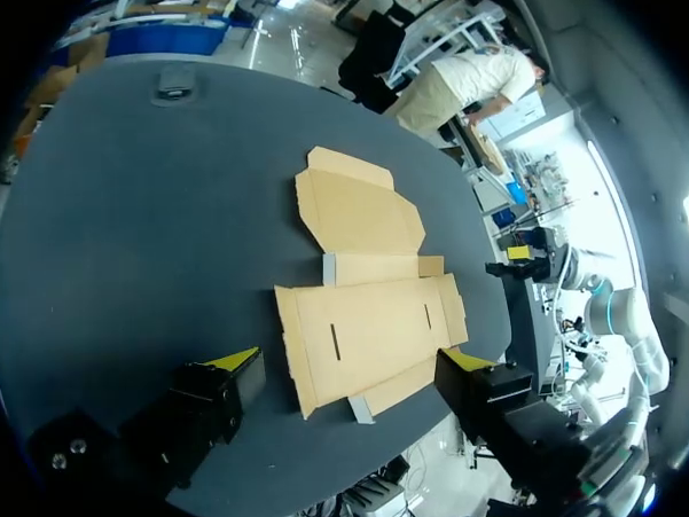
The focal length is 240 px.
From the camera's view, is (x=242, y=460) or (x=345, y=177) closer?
(x=242, y=460)

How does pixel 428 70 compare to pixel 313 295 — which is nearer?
pixel 313 295

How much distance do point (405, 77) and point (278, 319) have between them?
2.026 metres

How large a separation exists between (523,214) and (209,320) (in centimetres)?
455.3

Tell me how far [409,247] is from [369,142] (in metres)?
0.238

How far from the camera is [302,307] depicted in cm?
26.4

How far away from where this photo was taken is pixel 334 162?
36.7cm

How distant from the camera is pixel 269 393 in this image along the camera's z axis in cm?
20.8

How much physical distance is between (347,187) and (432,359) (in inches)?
12.44

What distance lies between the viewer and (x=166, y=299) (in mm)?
180

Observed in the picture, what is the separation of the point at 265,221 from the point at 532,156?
5249 mm

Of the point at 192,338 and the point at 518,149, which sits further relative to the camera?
the point at 518,149

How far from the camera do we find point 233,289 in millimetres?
225

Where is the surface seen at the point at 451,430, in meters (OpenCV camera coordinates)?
(0.825, 1.328, 1.382)

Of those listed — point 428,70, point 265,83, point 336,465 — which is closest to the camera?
point 336,465

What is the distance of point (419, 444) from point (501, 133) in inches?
181.96

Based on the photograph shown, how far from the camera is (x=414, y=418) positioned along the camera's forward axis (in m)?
0.301

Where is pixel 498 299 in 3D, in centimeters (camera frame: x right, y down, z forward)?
(47.7, 12.4, 63.3)

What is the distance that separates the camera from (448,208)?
1.931 feet

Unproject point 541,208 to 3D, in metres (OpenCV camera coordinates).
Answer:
(3.672, -1.001, 3.325)

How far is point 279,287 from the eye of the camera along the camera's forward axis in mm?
235

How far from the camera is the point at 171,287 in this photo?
0.186 metres

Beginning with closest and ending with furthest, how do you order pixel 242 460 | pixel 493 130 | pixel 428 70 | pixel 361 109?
pixel 242 460, pixel 361 109, pixel 428 70, pixel 493 130
